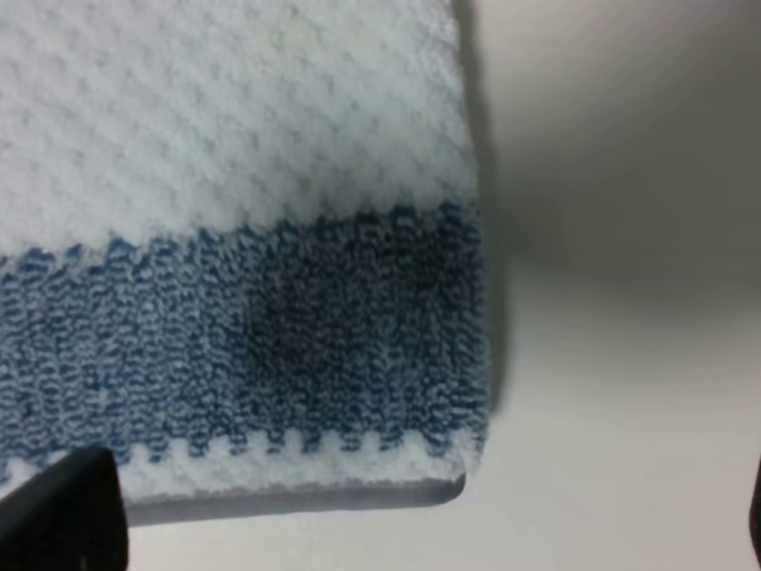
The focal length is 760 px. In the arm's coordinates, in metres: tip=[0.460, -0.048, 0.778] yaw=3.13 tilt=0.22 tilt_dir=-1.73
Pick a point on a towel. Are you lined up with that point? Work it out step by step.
Towel: at (290, 366)
Where the gripper would land: (420, 431)
Gap right in the image ≈ -0.026 m
Gap up in the image ≈ 0.012 m
Image right, in the arm's axes = (cos(yaw), sin(yaw)) = (cos(3.13), sin(3.13)) = (-1.000, 0.012)
Image up, in the arm's axes = (-sin(yaw), cos(yaw)) = (-0.012, -1.000)
Move = gap right × image right + gap up × image up = -0.026 × (-1.000, 0.012) + 0.012 × (-0.012, -1.000) = (0.026, -0.012) m
Goal = tip + move = (0.460, -0.048) + (0.026, -0.012) = (0.486, -0.060) m
Distance to move = √(0.026² + (-0.012)²) = 0.029 m
Lined up (within 0.02 m)? 0.029 ≥ 0.02, so no
